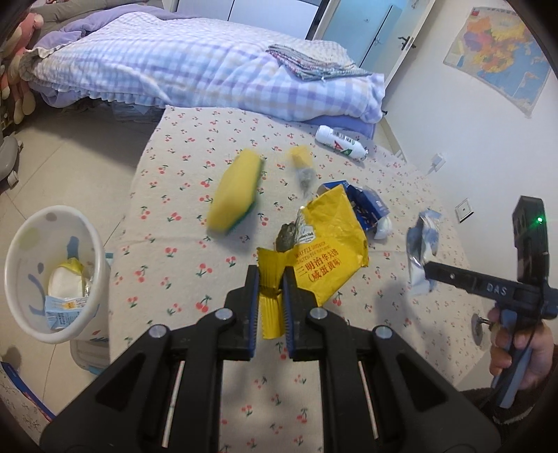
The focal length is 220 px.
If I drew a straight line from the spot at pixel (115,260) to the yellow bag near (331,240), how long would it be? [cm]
22.1

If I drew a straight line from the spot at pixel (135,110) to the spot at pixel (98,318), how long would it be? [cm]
87.8

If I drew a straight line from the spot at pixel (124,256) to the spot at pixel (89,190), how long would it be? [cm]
57.0

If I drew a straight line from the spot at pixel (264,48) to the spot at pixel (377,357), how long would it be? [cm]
61.7

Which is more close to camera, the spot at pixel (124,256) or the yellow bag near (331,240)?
yellow bag near (331,240)

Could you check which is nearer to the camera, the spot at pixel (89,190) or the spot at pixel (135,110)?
spot at pixel (89,190)

